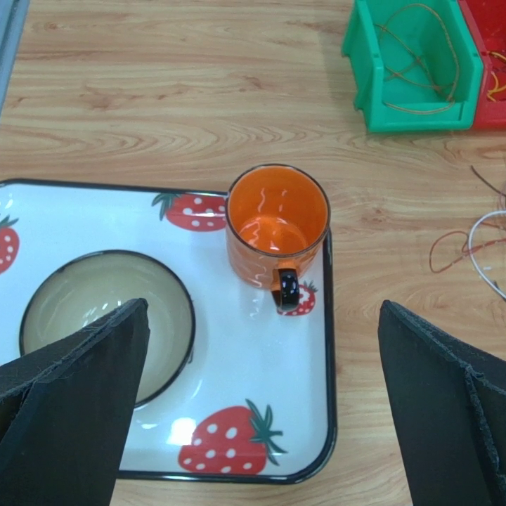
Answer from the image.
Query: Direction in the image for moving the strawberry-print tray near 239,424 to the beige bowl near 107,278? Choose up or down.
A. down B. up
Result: B.
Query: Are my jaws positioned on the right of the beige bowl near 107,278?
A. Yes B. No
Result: A.
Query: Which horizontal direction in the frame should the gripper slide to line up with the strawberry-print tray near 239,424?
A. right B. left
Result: B.
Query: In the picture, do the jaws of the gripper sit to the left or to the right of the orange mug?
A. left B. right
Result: A.
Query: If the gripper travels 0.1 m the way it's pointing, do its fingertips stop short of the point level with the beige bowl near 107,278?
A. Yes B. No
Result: A.
